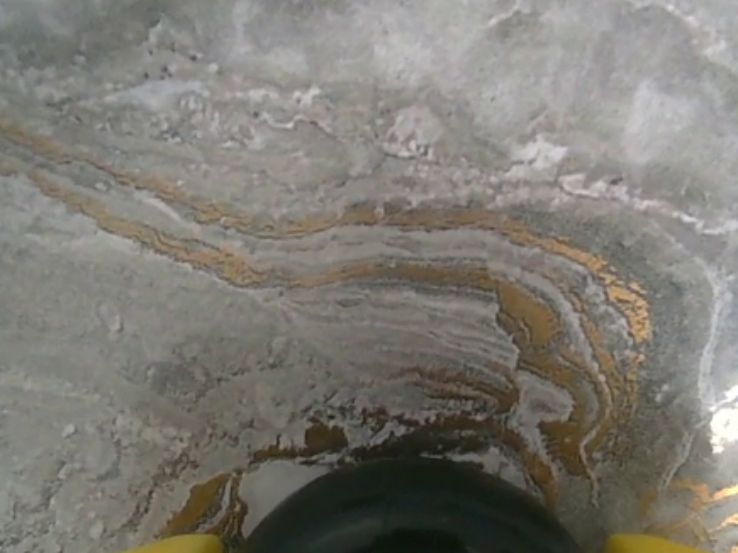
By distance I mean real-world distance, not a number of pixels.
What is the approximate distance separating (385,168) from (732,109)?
1.65 inches

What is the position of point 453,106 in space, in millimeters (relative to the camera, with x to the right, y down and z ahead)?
(10, -20, 81)

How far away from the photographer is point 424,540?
0.07 meters

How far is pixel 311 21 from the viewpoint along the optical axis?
81mm

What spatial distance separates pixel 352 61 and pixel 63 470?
68 mm

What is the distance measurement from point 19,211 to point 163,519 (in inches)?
1.80

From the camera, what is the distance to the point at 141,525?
3.69 inches

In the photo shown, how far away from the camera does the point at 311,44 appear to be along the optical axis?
0.08 m

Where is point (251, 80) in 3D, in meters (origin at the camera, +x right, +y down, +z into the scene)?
(-0.014, -0.023, 0.082)

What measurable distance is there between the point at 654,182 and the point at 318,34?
44mm

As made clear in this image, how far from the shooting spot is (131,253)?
87 mm

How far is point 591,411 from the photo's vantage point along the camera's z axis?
8.6 centimetres

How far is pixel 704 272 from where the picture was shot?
3.21 inches

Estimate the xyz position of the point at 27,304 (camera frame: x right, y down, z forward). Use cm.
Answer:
(-4.5, 0.4, 8.9)

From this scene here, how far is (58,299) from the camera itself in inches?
3.50

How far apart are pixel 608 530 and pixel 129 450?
6.7 cm

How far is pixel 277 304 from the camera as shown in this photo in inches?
3.42
